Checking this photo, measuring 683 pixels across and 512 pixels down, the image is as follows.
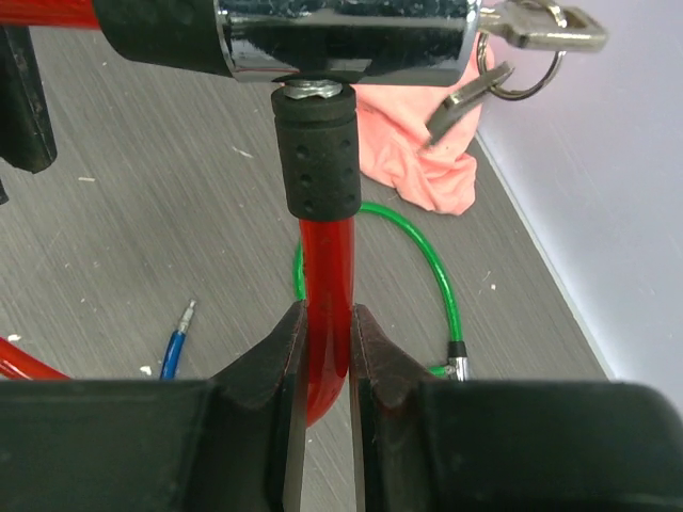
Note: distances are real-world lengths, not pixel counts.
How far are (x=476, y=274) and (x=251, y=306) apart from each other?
29.5cm

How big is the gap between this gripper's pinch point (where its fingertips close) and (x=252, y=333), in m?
0.287

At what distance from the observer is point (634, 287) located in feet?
1.767

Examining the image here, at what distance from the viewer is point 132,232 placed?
397mm

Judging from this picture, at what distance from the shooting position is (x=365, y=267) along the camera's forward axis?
0.484 m

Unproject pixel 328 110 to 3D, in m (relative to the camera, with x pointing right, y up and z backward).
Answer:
(-0.002, 0.030, -0.084)

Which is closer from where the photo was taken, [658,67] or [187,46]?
[187,46]

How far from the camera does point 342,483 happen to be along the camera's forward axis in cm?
42.0

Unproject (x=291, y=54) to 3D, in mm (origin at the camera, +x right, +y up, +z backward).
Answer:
(-8, 37, -76)

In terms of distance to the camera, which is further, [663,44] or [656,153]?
[656,153]

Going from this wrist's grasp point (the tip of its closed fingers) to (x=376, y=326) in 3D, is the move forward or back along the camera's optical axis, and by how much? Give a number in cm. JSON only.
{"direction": "back", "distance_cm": 3.2}

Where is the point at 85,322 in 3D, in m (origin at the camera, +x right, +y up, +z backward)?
(-0.220, -0.054, -0.365)

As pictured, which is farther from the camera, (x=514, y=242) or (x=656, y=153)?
(x=514, y=242)

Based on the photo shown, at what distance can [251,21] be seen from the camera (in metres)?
0.073

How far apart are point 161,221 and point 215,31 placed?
0.368 metres

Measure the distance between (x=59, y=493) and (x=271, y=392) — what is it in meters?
0.043

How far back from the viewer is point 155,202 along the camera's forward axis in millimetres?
411

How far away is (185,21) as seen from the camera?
0.239 feet

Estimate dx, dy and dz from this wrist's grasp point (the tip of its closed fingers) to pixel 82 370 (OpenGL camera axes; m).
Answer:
(-0.215, -0.077, -0.207)

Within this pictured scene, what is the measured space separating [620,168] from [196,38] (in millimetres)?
558

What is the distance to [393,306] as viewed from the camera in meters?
0.487

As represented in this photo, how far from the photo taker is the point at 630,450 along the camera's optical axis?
0.031m

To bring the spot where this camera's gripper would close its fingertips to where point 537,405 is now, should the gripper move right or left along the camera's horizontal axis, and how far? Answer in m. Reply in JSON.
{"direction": "right", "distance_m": 0.018}

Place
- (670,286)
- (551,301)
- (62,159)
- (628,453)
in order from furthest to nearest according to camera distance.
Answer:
1. (551,301)
2. (670,286)
3. (62,159)
4. (628,453)

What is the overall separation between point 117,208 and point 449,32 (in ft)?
1.292

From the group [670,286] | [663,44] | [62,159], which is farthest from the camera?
[670,286]

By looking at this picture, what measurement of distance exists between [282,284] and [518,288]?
0.329 meters
